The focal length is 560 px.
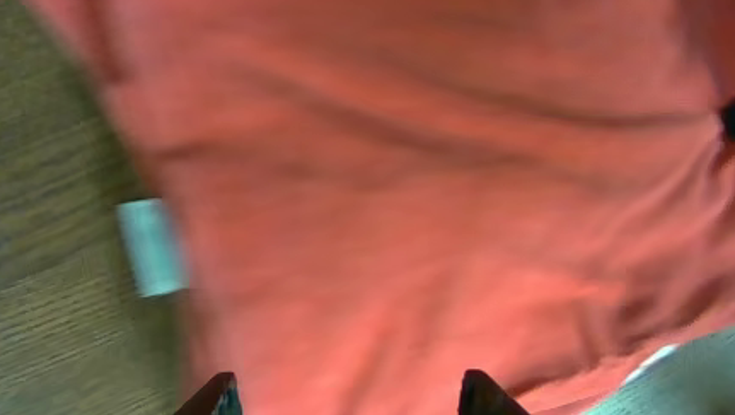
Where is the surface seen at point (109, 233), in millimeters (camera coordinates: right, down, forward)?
(-87, 9, 185)

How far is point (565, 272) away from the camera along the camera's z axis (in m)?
0.27

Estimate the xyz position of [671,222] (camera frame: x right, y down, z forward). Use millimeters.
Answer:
(159, 8, 293)

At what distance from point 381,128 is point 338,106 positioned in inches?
0.78

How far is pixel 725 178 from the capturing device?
0.31 metres

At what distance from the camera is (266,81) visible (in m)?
0.20

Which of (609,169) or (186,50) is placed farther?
(609,169)

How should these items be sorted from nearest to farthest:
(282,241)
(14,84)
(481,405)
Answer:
1. (481,405)
2. (14,84)
3. (282,241)

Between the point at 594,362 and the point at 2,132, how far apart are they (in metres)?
0.27

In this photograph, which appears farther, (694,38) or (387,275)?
(694,38)

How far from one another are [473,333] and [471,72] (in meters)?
0.11

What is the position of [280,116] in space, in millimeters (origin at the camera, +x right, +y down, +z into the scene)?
(-32, -34, 205)

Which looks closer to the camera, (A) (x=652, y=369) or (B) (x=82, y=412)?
(B) (x=82, y=412)

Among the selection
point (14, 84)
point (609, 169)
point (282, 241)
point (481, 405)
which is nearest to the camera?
point (481, 405)

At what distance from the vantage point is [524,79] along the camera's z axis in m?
0.25

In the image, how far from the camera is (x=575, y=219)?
0.27 m

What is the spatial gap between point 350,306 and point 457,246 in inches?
2.14

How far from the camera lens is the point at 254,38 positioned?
199 mm

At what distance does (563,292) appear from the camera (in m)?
0.27

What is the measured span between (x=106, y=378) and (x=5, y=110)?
0.09m

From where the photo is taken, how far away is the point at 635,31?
27.2cm

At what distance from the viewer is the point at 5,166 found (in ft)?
0.56

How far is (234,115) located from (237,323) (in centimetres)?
7.6
